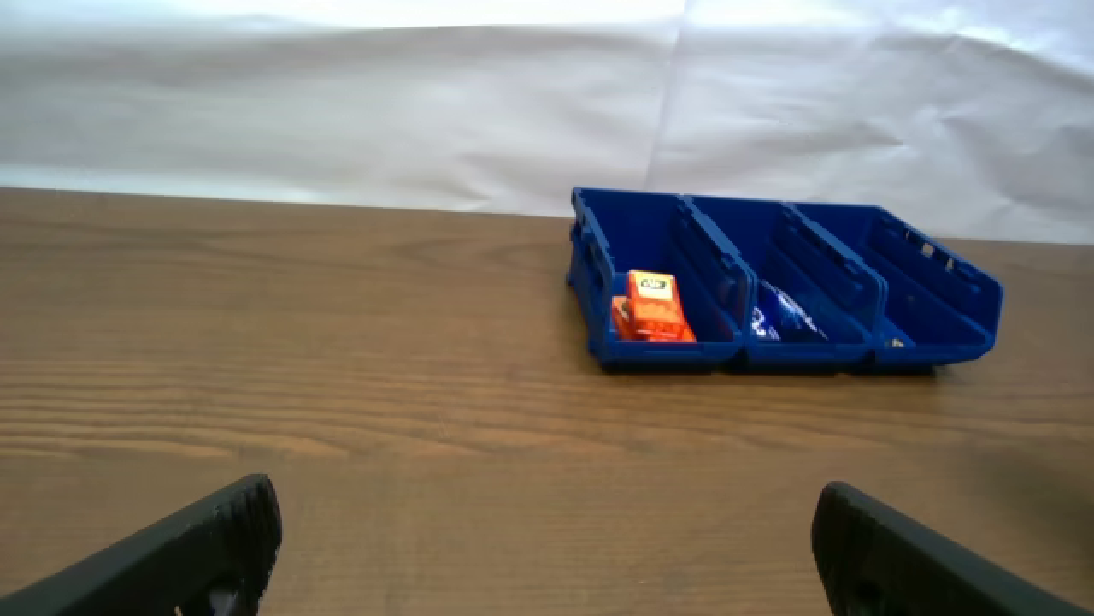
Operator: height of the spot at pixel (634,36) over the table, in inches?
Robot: 8 inches.
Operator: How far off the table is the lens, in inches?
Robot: 10 inches.
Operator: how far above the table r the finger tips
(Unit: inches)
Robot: 6 inches.
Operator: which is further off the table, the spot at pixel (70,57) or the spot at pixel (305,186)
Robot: The spot at pixel (70,57).
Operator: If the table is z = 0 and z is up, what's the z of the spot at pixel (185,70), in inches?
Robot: 5 inches.
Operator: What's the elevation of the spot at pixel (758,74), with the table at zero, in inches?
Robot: 7 inches.
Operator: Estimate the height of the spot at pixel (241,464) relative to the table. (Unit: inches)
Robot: 0 inches.
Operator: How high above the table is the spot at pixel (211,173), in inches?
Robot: 1 inch.
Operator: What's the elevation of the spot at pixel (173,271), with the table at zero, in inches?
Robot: 0 inches.
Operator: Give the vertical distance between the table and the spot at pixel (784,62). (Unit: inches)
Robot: 7 inches.
